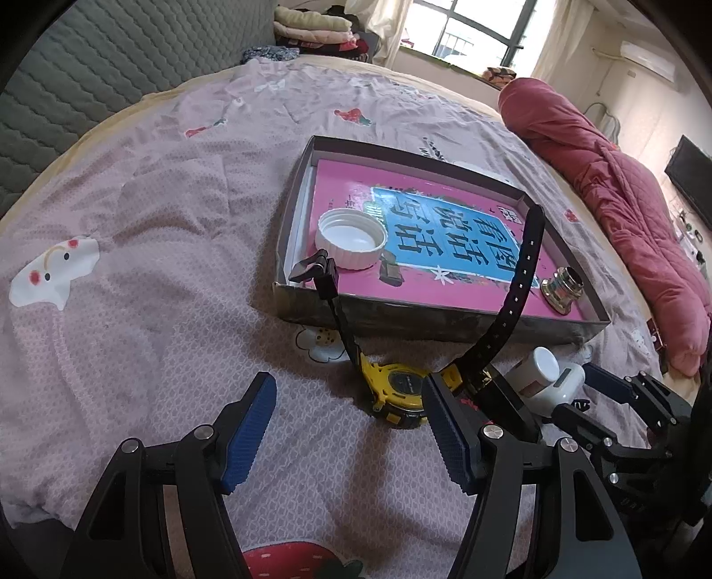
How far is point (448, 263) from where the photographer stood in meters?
0.214

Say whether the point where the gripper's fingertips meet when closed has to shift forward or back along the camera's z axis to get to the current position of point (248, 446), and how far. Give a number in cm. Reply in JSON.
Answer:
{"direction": "back", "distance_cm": 5.3}

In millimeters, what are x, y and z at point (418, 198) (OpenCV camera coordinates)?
(72, -114, 272)

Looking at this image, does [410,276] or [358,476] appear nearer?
[358,476]

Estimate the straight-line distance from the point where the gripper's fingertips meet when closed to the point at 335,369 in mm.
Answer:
19

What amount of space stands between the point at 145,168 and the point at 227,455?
303mm

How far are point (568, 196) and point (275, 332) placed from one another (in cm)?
85.9

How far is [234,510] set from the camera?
91 mm

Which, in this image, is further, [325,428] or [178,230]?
[178,230]

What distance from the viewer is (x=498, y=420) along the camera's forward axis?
14.7cm

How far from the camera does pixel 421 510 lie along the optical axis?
0.110 m

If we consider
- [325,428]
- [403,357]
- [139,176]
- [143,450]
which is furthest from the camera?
[139,176]

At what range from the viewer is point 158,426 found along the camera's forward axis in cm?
10.0

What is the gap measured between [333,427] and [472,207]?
0.289 meters

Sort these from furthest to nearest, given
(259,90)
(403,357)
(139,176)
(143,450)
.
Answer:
(259,90) > (139,176) > (403,357) > (143,450)

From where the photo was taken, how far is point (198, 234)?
186 millimetres

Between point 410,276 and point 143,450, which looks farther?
point 410,276

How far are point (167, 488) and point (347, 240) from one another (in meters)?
0.189

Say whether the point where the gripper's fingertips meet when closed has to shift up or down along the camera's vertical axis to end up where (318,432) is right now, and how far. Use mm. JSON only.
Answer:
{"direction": "down", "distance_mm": 28}

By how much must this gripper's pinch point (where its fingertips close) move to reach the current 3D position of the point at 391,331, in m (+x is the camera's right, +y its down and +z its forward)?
(0.024, -0.020, 0.031)

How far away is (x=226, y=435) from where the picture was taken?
71 mm

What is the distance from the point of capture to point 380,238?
192 millimetres

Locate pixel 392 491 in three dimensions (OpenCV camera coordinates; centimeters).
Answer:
(2.1, 9.3, 11.5)

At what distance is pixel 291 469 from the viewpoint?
0.364 ft

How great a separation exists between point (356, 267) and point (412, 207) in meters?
0.117

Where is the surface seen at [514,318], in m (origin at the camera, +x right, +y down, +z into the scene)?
(0.084, 0.007, 0.124)

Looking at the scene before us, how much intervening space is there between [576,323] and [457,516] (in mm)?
172
